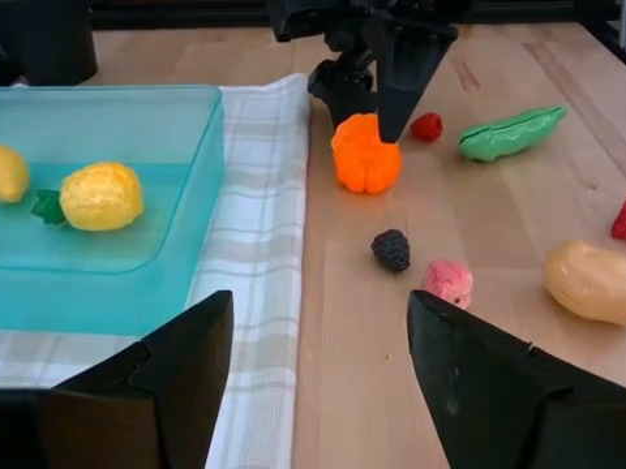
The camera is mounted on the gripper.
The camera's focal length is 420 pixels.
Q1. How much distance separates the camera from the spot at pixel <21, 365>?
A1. 22.3 cm.

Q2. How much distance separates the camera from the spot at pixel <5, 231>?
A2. 29.6 cm.

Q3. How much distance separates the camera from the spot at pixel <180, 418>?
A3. 6.8 cm.

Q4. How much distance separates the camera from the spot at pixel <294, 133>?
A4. 37.8 cm.

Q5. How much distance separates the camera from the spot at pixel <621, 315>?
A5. 23.4 cm.

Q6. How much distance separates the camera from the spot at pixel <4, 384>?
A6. 21.5 cm.

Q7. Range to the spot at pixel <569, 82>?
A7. 46.6 cm.

